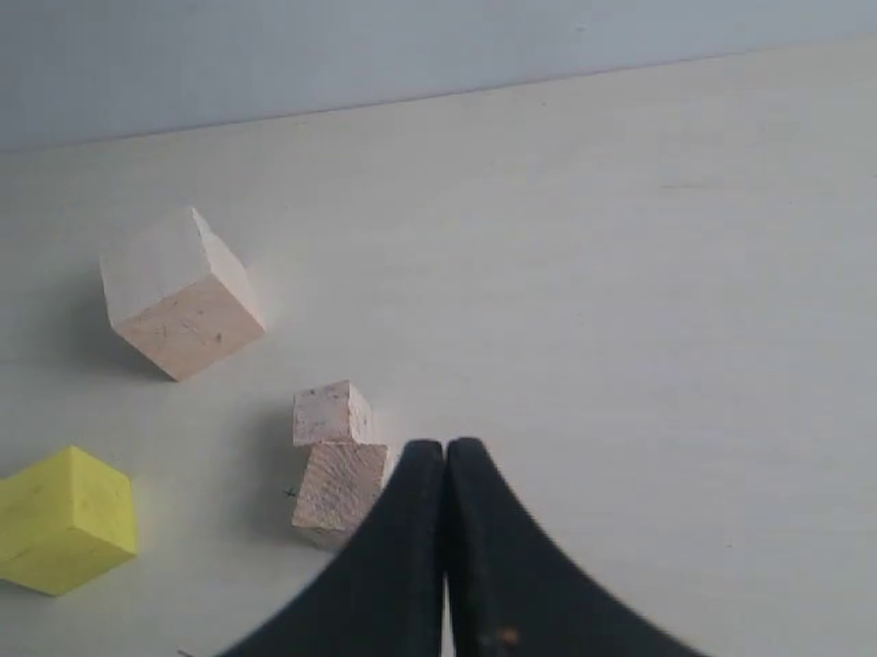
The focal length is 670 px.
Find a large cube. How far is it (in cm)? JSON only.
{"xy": [69, 530], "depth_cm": 40.3}
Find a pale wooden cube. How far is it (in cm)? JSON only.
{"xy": [181, 300], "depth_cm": 47.1}
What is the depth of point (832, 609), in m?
0.321
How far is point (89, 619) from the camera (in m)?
0.433
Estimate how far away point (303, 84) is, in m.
0.651
